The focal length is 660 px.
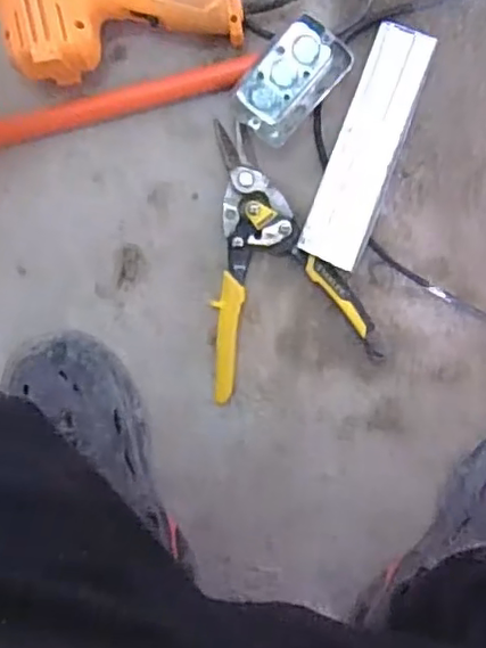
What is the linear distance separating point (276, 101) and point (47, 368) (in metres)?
0.294

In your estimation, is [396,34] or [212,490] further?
[212,490]

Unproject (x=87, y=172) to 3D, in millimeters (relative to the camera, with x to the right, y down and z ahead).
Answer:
(-135, -134, 594)

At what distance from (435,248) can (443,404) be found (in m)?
0.140

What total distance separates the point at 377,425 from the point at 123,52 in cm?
39.7

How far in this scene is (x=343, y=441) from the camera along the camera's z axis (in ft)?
1.960

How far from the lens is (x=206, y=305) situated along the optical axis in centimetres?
59.0

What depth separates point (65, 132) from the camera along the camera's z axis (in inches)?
23.42

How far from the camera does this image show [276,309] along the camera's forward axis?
1.922 ft

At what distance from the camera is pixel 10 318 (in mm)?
612

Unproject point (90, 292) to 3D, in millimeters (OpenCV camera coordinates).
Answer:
(-133, -29, 606)

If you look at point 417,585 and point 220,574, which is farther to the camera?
point 220,574

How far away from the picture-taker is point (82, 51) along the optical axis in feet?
1.756

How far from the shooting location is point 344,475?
601 millimetres

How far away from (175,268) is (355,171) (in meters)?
0.179

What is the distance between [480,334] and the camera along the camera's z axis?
573 millimetres

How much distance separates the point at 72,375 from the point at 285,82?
30.4cm

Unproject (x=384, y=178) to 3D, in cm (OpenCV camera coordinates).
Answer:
(11.8, -12.2, 53.5)

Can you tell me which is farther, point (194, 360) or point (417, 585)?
point (194, 360)

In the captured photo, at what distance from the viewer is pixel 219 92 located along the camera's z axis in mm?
562

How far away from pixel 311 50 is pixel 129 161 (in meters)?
0.185
